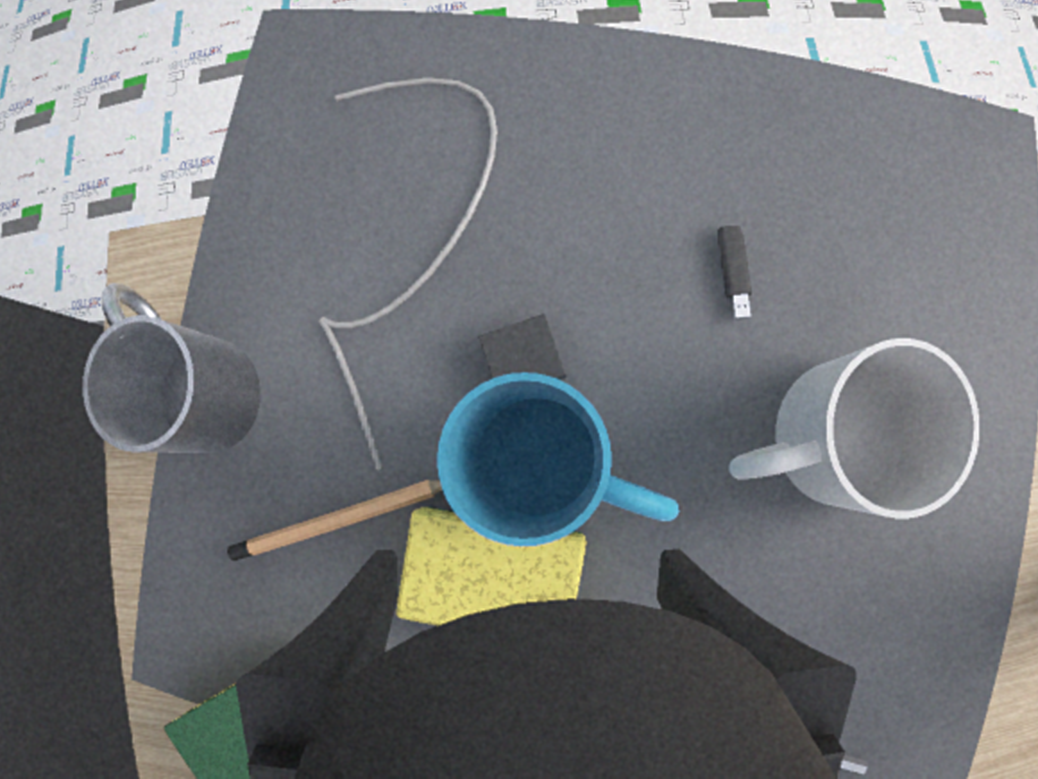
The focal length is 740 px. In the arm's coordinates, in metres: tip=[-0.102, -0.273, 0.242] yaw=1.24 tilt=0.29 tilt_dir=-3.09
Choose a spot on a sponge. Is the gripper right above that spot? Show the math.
Sponge: pixel (478, 570)
Spot straight below the gripper: (551, 508)
Offset right in the image ~ -0.035 m
Offset up in the image ~ -0.030 m
Image right, in the arm's axes = (cos(yaw), sin(yaw)) = (cos(1.24), sin(1.24)) = (0.325, 0.946)
Image up, in the arm's axes = (-sin(yaw), cos(yaw)) = (-0.946, 0.325)
Move = offset right * image right + offset up * image up = -0.035 * (0.325, 0.946) + (-0.030) * (-0.946, 0.325) = (0.017, -0.043) m
New position = tip + move = (-0.102, -0.273) + (0.017, -0.043) = (-0.085, -0.316) m
Distance to move = sqrt(0.017**2 + (-0.043)**2) = 0.046 m
Lined up (within 0.02 m)? 0.046 >= 0.02, so no
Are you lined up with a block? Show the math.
Block: pixel (523, 350)
Spot straight below the gripper: (551, 508)
Offset right in the image ~ -0.015 m
Offset up in the image ~ 0.081 m
Image right, in the arm's axes = (cos(yaw), sin(yaw)) = (cos(1.24), sin(1.24)) = (0.325, 0.946)
Image up, in the arm's axes = (-sin(yaw), cos(yaw)) = (-0.946, 0.325)
Move = offset right * image right + offset up * image up = -0.015 * (0.325, 0.946) + 0.081 * (-0.946, 0.325) = (-0.082, 0.012) m
New position = tip + move = (-0.102, -0.273) + (-0.082, 0.012) = (-0.184, -0.261) m
Distance to move = sqrt((-0.082)**2 + 0.012**2) = 0.083 m
Lined up (within 0.02 m)? 0.083 >= 0.02, so no
